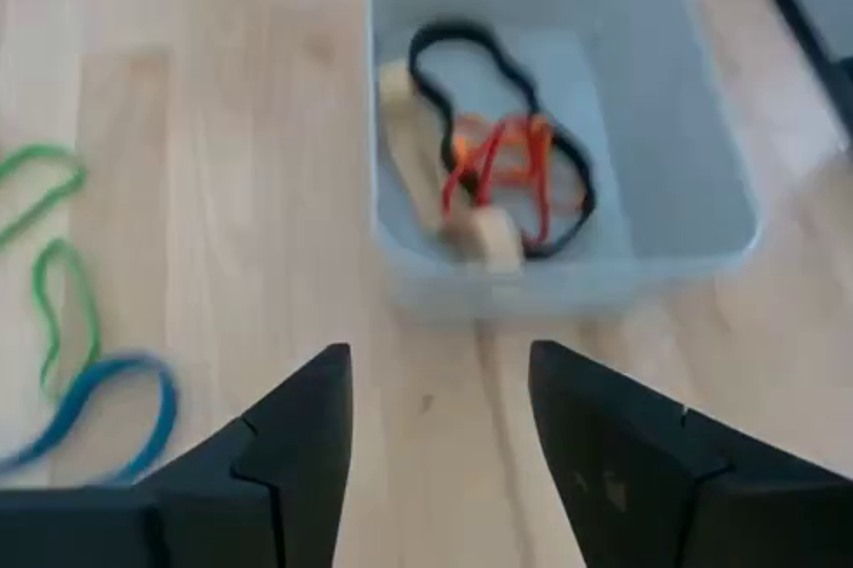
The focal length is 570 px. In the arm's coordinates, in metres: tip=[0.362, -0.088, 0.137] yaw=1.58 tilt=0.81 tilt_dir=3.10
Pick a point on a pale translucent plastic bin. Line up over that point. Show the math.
Pale translucent plastic bin: pixel (579, 2)
Going straight down, the gripper lands at: (391, 453)
Gap right in the picture ≈ 0.103 m
Gap up in the picture ≈ 0.233 m
Picture right, in the arm's axes = (cos(yaw), sin(yaw)) = (cos(1.58), sin(1.58)) = (-0.009, 1.000)
Picture up, in the arm's axes = (-sin(yaw), cos(yaw)) = (-1.000, -0.009)
Move = gap right × picture right + gap up × picture up = 0.103 × (-0.009, 1.000) + 0.233 × (-1.000, -0.009) = (-0.234, 0.101) m
New position = tip + move = (0.362, -0.088) + (-0.234, 0.101) = (0.128, 0.013) m
Length of the move = √((-0.234)² + 0.101²) = 0.255 m
Lined up before moving (within 0.02 m)? 0.255 ≥ 0.02, so no
